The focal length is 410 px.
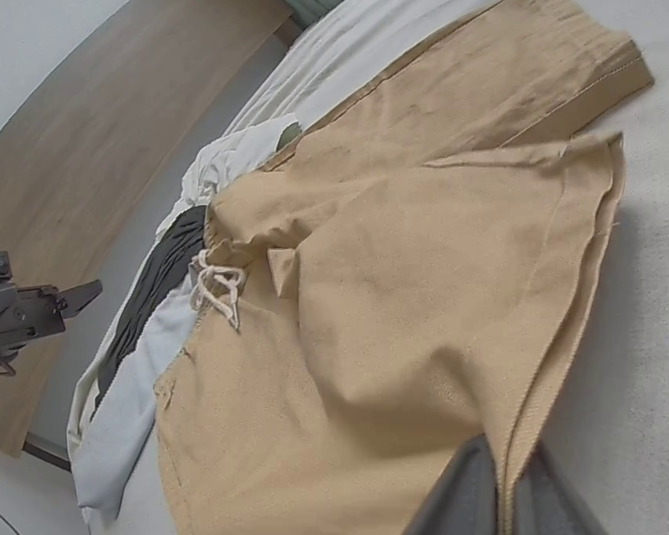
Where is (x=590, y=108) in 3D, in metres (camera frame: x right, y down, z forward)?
(0.117, -0.077, 0.156)

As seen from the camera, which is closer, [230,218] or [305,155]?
[230,218]

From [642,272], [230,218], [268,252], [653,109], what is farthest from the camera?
[230,218]

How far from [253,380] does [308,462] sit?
113 mm

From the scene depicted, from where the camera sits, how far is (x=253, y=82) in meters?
1.314

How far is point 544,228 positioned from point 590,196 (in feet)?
0.059

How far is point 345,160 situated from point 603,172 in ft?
0.898

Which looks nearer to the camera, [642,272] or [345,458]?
[642,272]

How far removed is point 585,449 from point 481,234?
7.7 cm

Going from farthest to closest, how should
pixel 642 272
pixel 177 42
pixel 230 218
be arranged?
pixel 177 42, pixel 230 218, pixel 642 272

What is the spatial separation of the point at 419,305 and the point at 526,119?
0.117 m

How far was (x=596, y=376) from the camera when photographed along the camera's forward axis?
11.2cm

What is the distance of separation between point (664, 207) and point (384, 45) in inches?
19.21

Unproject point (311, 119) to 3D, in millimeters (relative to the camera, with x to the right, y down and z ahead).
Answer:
(-40, -205, 568)

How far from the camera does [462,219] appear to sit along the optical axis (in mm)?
132

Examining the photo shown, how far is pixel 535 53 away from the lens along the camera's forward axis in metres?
0.222

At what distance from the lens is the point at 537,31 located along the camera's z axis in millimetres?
235

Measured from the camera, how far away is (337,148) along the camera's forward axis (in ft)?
1.288

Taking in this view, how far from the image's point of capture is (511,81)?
0.228 meters

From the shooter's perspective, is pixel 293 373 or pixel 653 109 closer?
pixel 653 109

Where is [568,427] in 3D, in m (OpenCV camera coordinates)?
(0.071, 0.055, 0.113)

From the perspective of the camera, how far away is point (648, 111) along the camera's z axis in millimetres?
134

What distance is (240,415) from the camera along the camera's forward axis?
0.287 m
